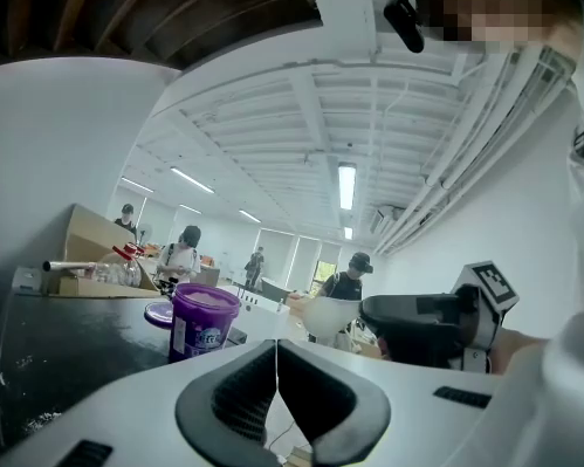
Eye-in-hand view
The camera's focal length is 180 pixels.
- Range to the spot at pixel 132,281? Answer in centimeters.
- Roughly 66.7 cm from the viewpoint.
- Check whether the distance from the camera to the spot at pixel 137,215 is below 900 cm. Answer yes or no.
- Yes
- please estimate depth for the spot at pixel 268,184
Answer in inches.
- It's roughly 144.7 in from the lens.
